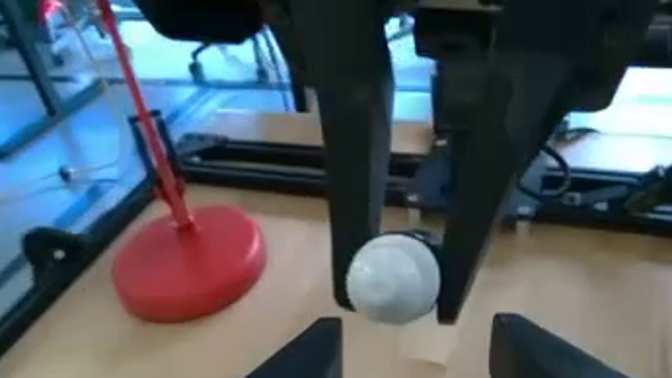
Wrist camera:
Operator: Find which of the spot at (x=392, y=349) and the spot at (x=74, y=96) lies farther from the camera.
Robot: The spot at (x=74, y=96).
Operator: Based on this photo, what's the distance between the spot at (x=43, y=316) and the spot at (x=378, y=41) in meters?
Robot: 0.555 m.
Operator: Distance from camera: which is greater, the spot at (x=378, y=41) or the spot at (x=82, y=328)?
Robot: The spot at (x=82, y=328).
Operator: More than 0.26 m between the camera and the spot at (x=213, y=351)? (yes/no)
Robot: Yes.
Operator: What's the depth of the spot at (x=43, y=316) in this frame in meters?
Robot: 0.595 m.
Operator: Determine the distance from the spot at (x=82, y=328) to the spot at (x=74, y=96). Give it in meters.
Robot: 3.094 m.
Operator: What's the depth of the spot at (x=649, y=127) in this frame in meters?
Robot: 0.724 m.
